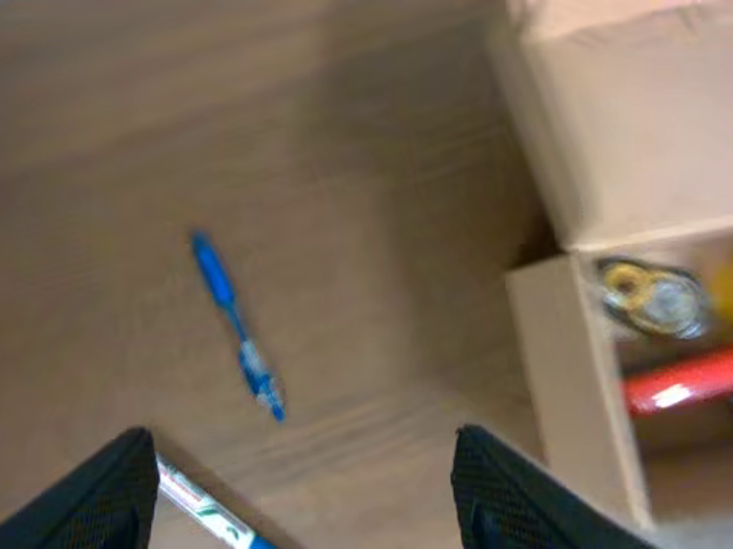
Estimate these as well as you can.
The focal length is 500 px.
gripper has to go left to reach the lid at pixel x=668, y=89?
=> No
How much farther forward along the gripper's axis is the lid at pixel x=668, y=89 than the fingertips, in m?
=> 0.210
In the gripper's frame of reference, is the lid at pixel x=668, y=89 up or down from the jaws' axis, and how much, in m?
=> 0.046 up
